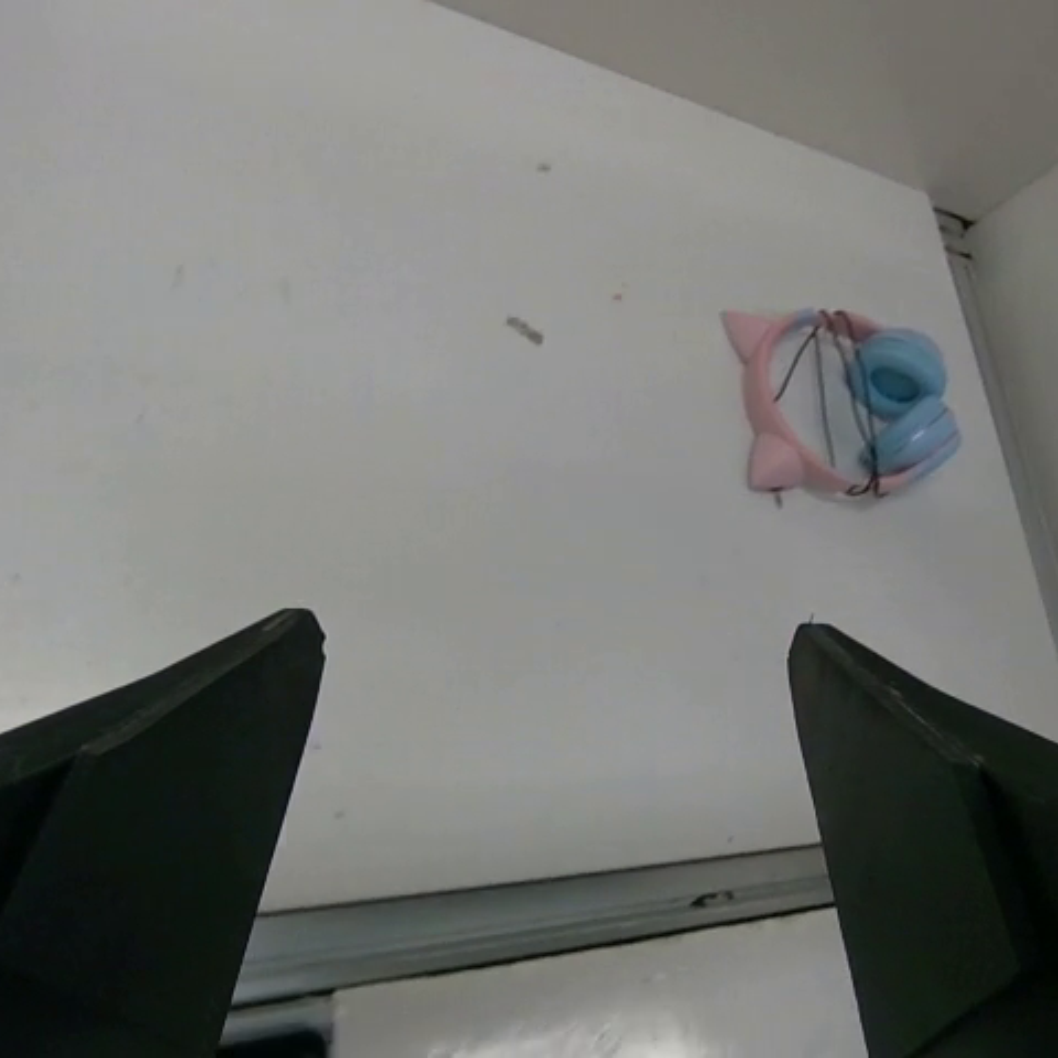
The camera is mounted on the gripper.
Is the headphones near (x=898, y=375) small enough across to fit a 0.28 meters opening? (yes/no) Yes
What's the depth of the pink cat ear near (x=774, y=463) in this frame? 0.717 meters
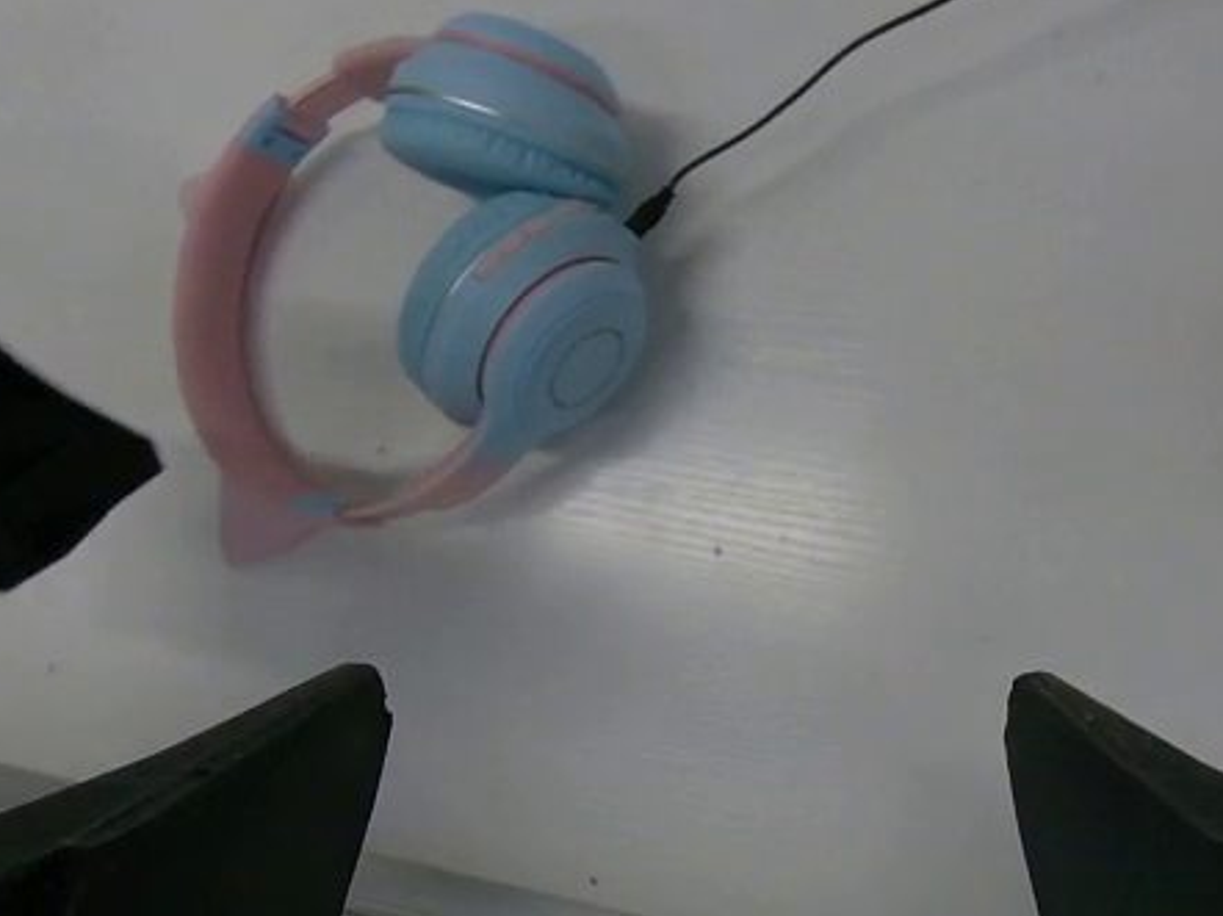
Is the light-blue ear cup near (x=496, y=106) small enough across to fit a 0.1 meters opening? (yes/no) Yes
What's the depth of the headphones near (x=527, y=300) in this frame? 0.343 meters
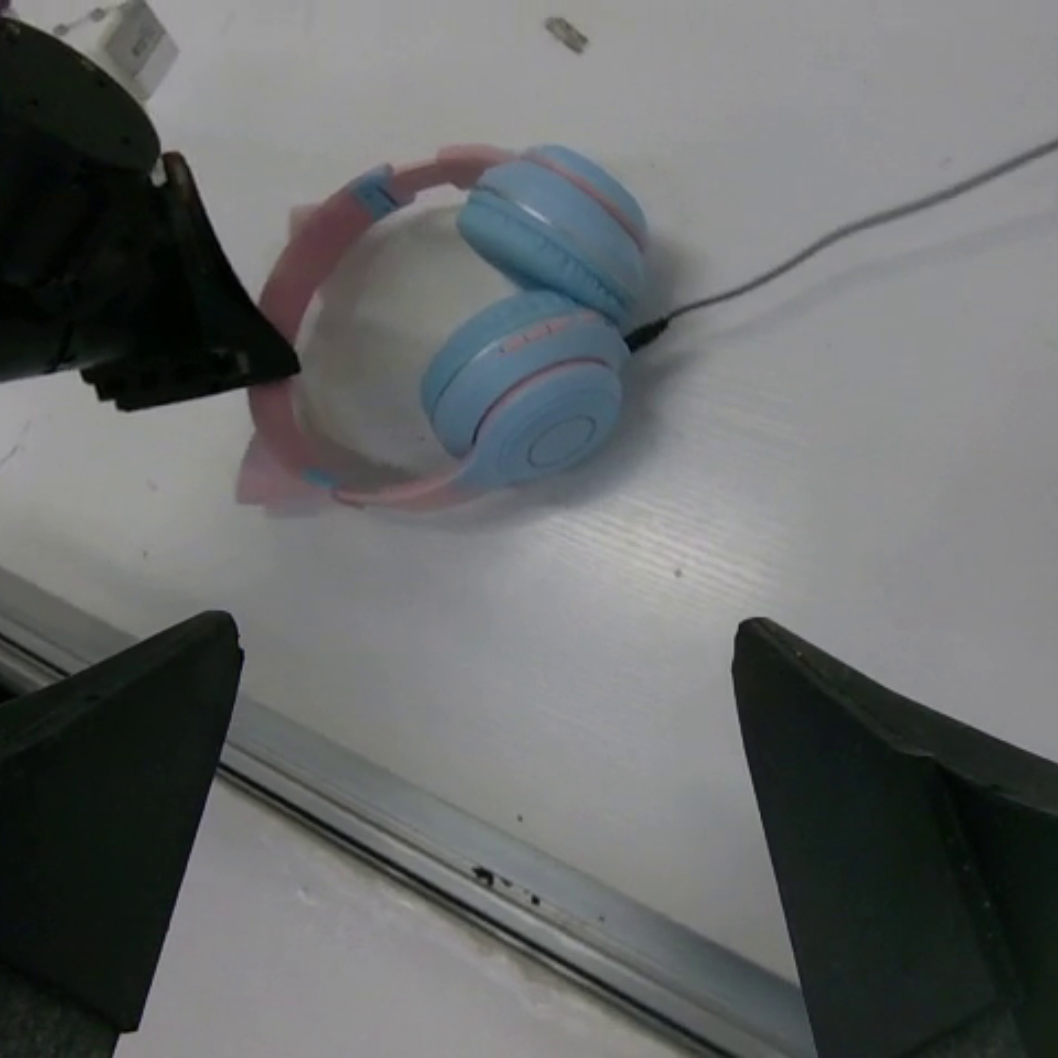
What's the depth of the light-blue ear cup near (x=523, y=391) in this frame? 0.341 meters
